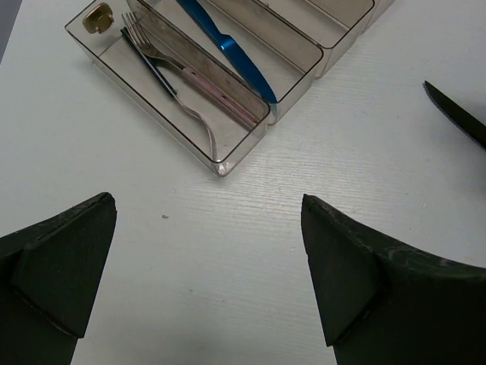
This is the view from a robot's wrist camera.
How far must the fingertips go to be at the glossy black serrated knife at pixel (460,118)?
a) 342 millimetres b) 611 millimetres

a) 342 millimetres

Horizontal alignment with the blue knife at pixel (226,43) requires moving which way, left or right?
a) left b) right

b) right

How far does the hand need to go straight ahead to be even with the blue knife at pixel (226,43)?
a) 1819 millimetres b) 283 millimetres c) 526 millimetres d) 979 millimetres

b) 283 millimetres

